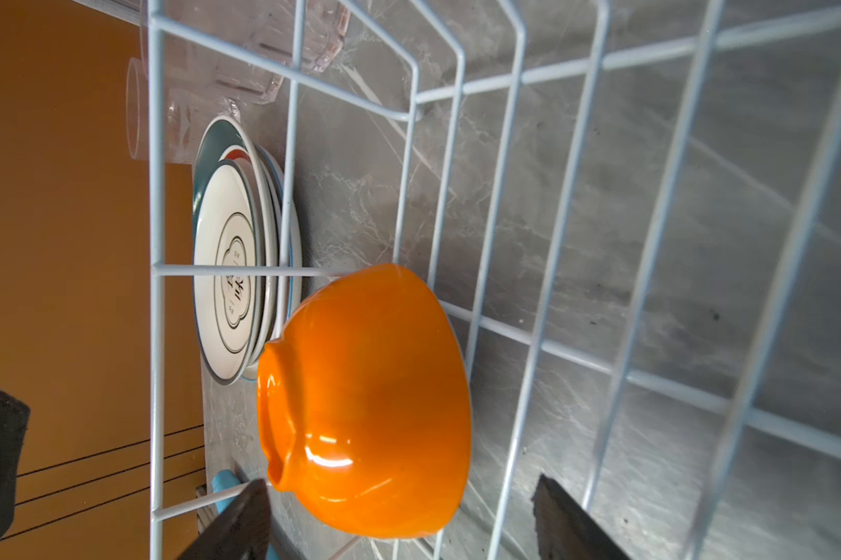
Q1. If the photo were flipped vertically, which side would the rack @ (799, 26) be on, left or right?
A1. right

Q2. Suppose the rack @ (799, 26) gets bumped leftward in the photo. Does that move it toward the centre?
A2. yes

